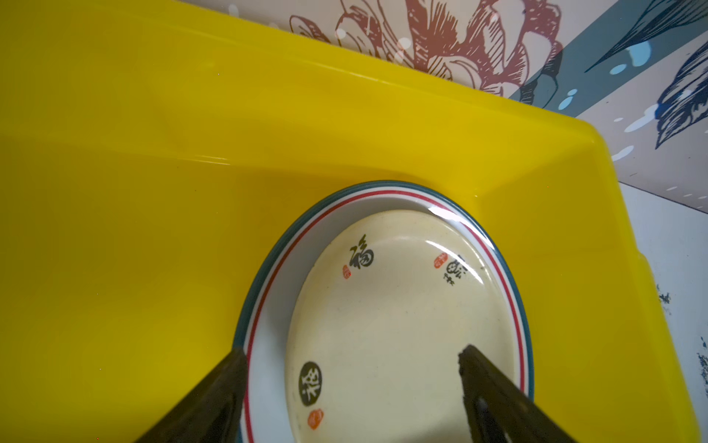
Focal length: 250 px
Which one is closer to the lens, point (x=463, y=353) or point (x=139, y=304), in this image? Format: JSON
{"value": "point (x=463, y=353)"}
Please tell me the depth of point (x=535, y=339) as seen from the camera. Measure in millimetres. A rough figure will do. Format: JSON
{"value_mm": 181}
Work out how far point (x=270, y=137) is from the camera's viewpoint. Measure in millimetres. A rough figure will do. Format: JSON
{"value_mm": 152}
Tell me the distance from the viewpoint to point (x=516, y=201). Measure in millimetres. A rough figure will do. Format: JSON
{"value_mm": 199}
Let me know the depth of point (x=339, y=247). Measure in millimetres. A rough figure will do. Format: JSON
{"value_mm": 145}
